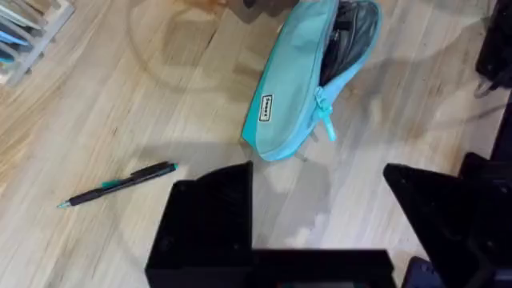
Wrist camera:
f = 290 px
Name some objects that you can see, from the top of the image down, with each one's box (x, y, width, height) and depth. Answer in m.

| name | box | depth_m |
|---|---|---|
| teal pencil case | [242, 0, 140, 161] | 0.324 |
| black pen | [57, 162, 121, 46] | 0.364 |

